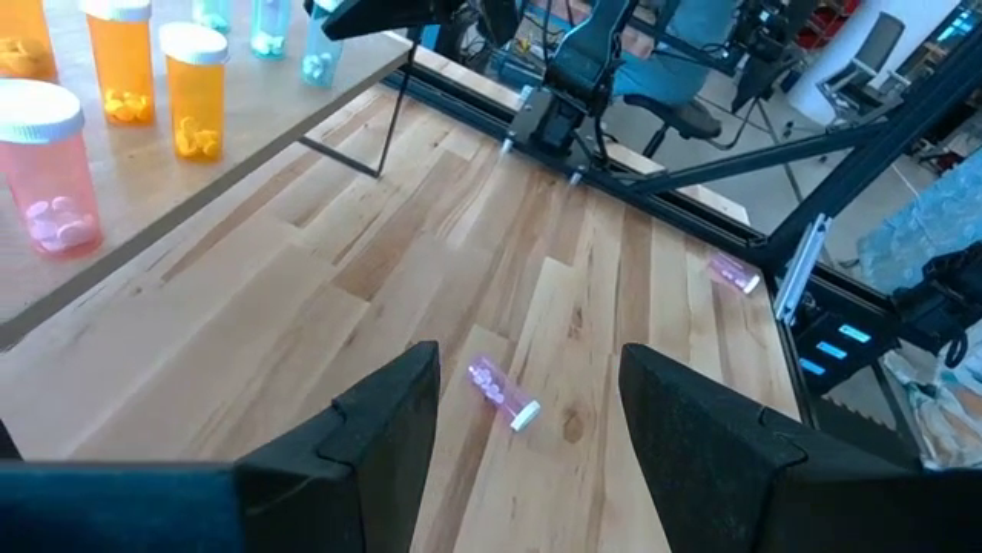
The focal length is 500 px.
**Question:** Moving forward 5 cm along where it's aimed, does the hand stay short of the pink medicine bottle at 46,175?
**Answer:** yes

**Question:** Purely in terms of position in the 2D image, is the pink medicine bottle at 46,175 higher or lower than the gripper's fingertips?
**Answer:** higher

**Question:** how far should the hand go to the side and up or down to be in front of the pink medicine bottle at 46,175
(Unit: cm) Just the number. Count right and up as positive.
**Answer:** -16.7, 3.1

